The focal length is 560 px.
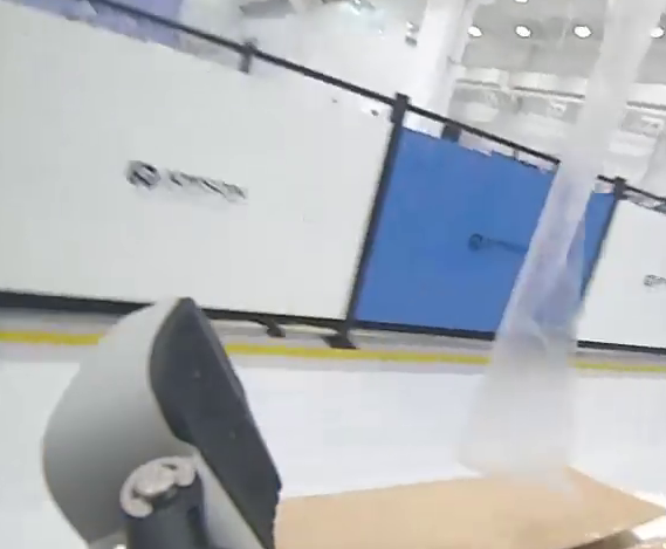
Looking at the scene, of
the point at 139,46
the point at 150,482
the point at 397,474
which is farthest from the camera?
the point at 139,46

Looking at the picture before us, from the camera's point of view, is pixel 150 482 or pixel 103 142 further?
pixel 103 142

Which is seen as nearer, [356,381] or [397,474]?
[397,474]

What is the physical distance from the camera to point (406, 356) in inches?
108.21

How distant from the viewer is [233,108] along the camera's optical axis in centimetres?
226.4

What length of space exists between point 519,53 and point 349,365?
498.0 cm

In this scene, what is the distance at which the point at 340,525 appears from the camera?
329 millimetres

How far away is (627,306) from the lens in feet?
10.483

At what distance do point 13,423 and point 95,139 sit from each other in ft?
3.234

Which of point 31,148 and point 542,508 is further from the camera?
point 31,148

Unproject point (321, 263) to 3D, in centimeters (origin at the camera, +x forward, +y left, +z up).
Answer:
(257.4, 4.4, 4.6)

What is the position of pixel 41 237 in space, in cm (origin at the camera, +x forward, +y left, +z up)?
(224.2, 99.1, 12.4)

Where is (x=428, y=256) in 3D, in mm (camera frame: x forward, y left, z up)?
(2701, -458, 88)

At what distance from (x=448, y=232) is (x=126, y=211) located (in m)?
1.338

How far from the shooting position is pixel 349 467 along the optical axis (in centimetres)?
179.2

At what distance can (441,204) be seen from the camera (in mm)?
2614

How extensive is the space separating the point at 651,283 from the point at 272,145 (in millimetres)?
2410

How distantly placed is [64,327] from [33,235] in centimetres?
34.0

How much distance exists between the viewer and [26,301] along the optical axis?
7.549 feet

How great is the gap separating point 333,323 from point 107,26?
4.618 feet

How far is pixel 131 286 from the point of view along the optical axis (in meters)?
2.392

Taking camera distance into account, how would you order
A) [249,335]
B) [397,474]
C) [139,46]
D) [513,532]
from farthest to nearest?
1. [249,335]
2. [139,46]
3. [397,474]
4. [513,532]

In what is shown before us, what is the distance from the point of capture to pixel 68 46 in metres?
2.082
